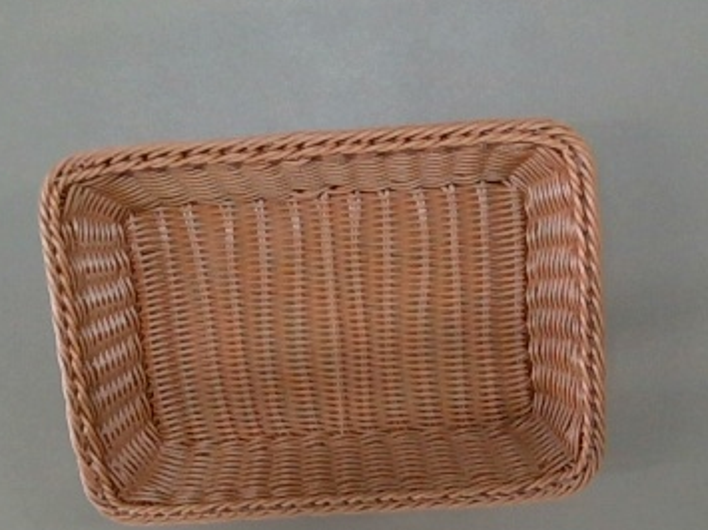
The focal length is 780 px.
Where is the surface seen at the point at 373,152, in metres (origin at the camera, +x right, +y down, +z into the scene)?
(0.012, -0.068, 0.478)

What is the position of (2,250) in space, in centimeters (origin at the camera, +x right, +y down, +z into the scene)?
(-24.2, -1.0, 53.6)

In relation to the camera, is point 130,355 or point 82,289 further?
point 130,355

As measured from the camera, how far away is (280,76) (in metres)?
0.524

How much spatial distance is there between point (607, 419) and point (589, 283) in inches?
4.78

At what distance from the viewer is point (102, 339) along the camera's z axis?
509 millimetres

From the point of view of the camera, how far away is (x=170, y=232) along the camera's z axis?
1.766 feet

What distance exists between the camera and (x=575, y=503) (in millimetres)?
545

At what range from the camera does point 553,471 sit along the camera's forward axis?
49.6 cm

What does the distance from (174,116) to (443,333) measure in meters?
0.235

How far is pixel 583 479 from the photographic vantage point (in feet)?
1.616

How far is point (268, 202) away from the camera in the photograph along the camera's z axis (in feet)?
1.752

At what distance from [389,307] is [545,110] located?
0.169m

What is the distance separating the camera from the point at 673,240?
0.529 m

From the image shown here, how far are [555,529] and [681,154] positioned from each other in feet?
0.912

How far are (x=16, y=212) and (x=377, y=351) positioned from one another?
10.46 inches

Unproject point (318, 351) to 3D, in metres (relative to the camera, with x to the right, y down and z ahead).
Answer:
(-0.025, 0.061, 0.543)

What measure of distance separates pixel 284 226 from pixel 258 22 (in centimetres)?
13.5

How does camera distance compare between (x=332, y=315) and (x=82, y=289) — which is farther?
(x=332, y=315)

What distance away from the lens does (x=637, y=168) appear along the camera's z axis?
0.525 metres

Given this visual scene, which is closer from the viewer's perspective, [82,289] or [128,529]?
[82,289]
